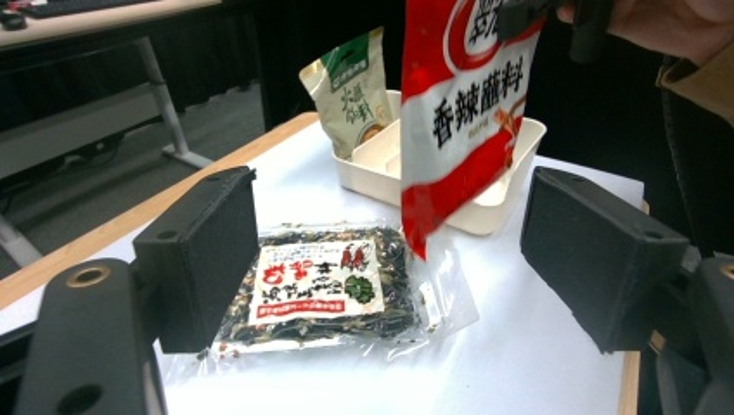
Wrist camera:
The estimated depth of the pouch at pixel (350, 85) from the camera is 0.465 m.
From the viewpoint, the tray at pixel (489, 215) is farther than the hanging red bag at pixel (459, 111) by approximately 0.153 m.
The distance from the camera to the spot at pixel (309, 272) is 0.367 m.
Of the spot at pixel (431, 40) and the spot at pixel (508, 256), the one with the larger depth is the spot at pixel (508, 256).
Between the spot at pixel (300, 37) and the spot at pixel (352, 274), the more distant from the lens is the spot at pixel (300, 37).
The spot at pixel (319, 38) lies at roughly 1.335 m from the camera.
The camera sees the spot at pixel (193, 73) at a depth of 2.362 m.
